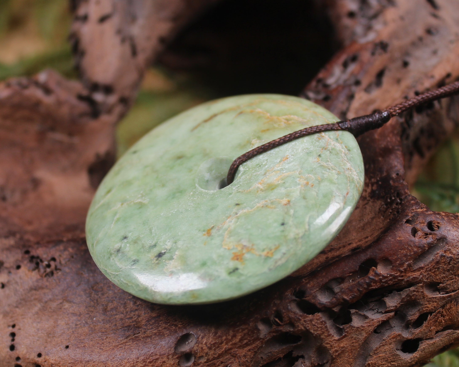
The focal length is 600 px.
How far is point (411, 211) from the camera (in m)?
0.100
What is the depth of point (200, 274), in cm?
8.7
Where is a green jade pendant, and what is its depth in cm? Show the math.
Location: (232, 220)
Opposite edges: (90, 252), (356, 147)
Span in pixels = sqrt((356 - 90)^2 + (252 - 147)^2) = 286 px
Physical span: about 4.5 cm
Distance = focal length * physical span / span in pixels = 600 * 4.5 / 286 = 9.4 cm
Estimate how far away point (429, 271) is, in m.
0.094
